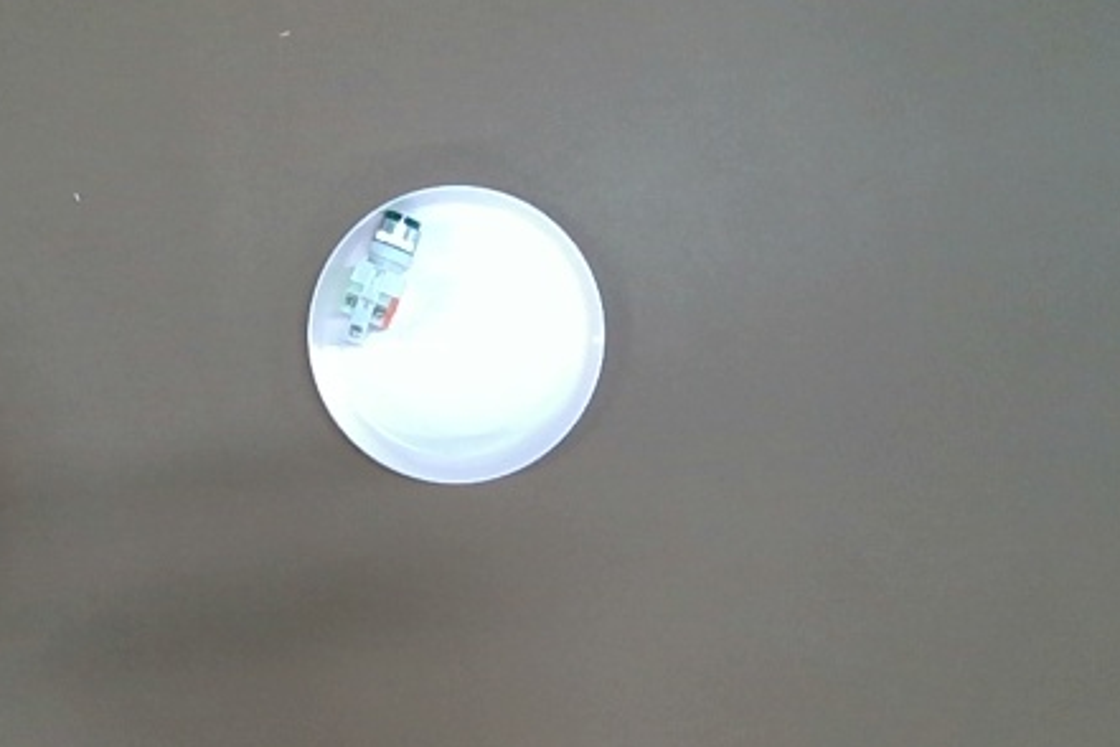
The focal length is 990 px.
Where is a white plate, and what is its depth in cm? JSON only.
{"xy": [460, 395], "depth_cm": 62.8}
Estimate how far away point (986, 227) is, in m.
0.605
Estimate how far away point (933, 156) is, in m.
0.601
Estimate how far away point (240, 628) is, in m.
0.659
